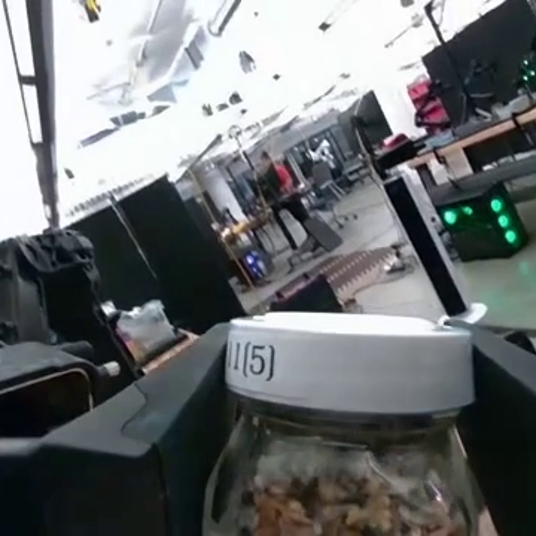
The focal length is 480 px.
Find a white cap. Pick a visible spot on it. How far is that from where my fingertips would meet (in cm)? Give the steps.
Where the fingertips would meet: at (336, 345), depth: about 10.9 cm
White cap: at (350, 364), depth: about 7.8 cm
Ahead = object depth - fingertip depth = 7.8 - 10.9 = -3.1 cm
Right of the fingertips: about -0.1 cm
Down from the fingertips: about -0.2 cm
Total distance = sqrt(ahead^2 + right^2 + down^2) = sqrt((-3.1)^2 + (-0.1)^2 + (-0.2)^2) = 3.1 cm
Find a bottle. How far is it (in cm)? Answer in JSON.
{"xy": [343, 466], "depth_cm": 7.7}
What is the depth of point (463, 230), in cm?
401.5
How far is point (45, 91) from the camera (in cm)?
356.5
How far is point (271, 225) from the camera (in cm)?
585.5
